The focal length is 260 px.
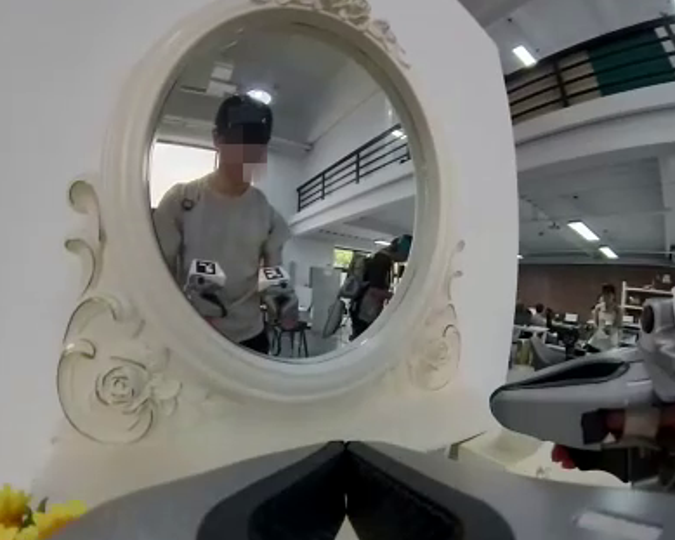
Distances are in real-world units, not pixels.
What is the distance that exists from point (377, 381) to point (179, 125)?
1.549 ft

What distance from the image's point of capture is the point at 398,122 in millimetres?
481

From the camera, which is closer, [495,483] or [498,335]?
[495,483]

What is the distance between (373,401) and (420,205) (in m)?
0.370

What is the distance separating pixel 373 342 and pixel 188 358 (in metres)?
0.272

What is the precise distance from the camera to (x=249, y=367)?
0.301 m

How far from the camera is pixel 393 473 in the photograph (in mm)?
65

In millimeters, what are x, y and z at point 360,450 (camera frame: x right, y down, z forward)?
(9, 68, 85)

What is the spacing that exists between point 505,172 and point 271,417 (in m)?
0.852

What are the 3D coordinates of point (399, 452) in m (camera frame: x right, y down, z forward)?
(0.024, 0.069, 0.083)

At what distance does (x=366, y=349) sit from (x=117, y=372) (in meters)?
0.338

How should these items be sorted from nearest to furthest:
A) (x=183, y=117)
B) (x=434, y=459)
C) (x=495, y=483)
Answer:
(x=495, y=483) < (x=434, y=459) < (x=183, y=117)

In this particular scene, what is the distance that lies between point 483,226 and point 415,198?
0.216 m

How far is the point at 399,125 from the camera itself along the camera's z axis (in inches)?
18.96

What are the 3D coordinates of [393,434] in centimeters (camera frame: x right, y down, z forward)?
(10.2, 29.5, 40.7)

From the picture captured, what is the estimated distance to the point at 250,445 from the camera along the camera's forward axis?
297 mm

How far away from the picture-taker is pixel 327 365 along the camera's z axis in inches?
14.43

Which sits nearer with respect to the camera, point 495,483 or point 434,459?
point 495,483

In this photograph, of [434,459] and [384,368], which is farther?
[384,368]

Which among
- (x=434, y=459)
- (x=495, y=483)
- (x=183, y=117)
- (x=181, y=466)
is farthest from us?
(x=183, y=117)

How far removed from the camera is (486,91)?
66.4cm

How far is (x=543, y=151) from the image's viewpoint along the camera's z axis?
7.070 ft

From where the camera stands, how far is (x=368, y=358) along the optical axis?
38.2 cm
